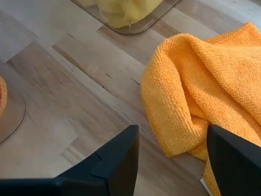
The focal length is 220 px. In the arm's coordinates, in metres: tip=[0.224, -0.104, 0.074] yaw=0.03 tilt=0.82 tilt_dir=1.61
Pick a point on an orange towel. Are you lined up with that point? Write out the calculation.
Orange towel: at (258, 103)
Spot straight below the gripper: (166, 163)
Error right in the picture ≈ 0.071 m
Error up in the picture ≈ 0.038 m
Picture right, in the arm's axes = (cos(yaw), sin(yaw)) = (cos(0.03), sin(0.03)) = (1.000, 0.030)
Picture up, in the arm's axes = (-sin(yaw), cos(yaw)) = (-0.030, 1.000)
Move = error right * picture right + error up * picture up = 0.071 * (1.000, 0.030) + 0.038 * (-0.030, 1.000) = (0.070, 0.040) m
Target = tip + move = (0.224, -0.104) + (0.070, 0.040) = (0.294, -0.064) m
Length of the move = sqrt(0.070^2 + 0.040^2) = 0.081 m
Lined up (within 0.02 m)? 0.081 >= 0.02, so no
